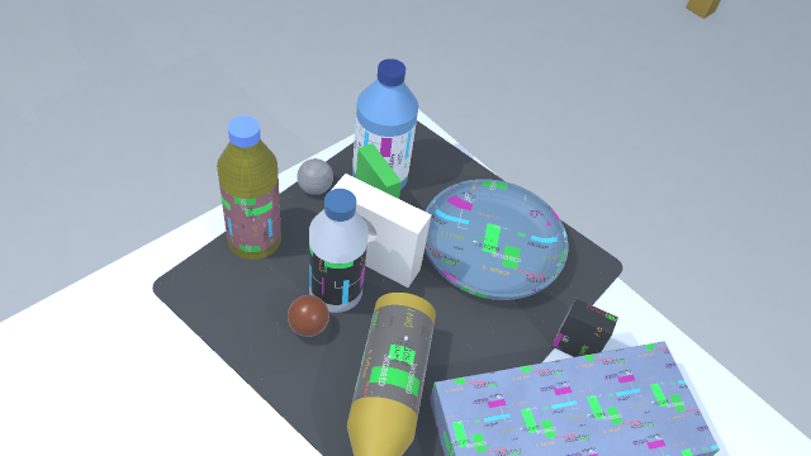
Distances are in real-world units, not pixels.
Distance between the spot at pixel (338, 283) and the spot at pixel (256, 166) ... 14.2 centimeters
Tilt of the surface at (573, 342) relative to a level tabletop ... 90°
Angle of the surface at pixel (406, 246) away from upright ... 0°
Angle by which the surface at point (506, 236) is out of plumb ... 90°
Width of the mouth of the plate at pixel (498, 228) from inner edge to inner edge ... 16.3 centimeters
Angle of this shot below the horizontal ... 51°
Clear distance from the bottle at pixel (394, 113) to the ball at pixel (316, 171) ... 2.8 centimeters
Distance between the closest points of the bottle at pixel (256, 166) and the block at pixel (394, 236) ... 5.5 centimeters
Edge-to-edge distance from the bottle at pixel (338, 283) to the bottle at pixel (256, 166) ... 5.6 centimeters
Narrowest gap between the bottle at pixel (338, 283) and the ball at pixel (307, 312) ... 0.4 centimeters
